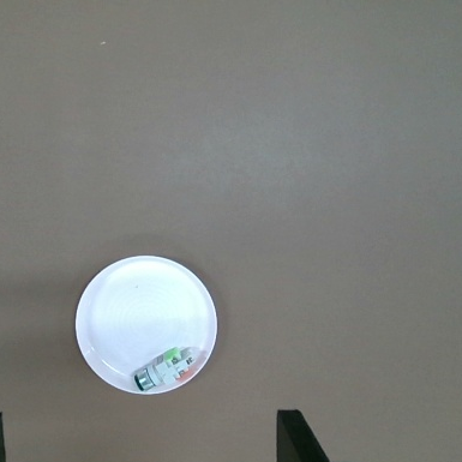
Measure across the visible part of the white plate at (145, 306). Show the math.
Real span ~ 18.4 cm
Edges: (76, 325), (216, 325)
Apparent span = 216 - 76 = 140 px
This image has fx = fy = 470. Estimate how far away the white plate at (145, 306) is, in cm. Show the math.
Depth = focal length * real span / apparent span = 470 * 18.4 / 140 = 61.8 cm
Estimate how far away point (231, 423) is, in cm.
63.3
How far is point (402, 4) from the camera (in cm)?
57.7
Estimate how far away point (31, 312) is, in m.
0.620
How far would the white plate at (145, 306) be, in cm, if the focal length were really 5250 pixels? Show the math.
Depth = focal length * real span / apparent span = 5250 * 18.4 / 140 = 690.0 cm
